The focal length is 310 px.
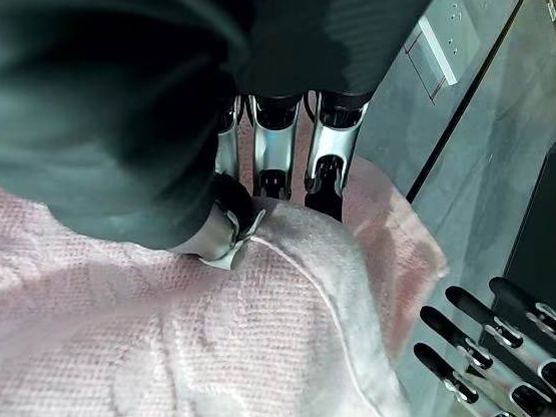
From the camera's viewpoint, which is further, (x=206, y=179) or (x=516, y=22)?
(x=516, y=22)

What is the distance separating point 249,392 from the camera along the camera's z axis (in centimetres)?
8.1

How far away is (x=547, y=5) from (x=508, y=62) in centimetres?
15.5

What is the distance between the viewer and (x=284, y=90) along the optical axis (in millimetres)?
90

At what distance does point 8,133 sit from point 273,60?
2.19 inches

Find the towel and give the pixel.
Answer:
[191,358]

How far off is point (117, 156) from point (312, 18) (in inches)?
1.80

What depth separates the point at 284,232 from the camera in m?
0.090

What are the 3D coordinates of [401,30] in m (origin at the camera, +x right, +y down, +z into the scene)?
(0.026, -0.038, 0.074)

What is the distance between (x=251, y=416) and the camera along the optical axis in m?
0.083

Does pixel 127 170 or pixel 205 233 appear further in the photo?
pixel 205 233

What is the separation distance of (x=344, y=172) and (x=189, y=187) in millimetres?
62

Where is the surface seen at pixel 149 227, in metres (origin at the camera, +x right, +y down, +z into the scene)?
(-0.030, 0.004, 0.071)

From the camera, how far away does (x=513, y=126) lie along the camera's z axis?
0.448 m

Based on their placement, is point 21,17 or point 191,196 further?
point 191,196

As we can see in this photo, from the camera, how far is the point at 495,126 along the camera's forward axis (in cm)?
42.4

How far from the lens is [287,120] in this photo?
0.114 metres

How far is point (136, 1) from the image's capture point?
0.044m
